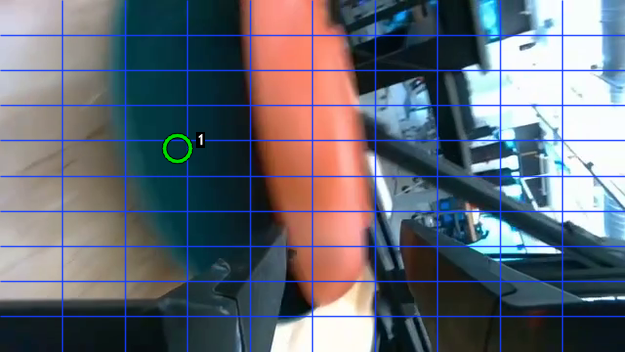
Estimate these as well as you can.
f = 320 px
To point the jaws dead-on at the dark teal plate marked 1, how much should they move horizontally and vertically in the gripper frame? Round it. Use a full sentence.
Lining up the fingers on the dark teal plate marked 1 means moving them 7 cm to the left and 2 cm up.
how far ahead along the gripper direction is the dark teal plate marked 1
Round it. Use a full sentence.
In the pointing direction, the distance still to close between the jaws and the dark teal plate marked 1 is 4 cm.
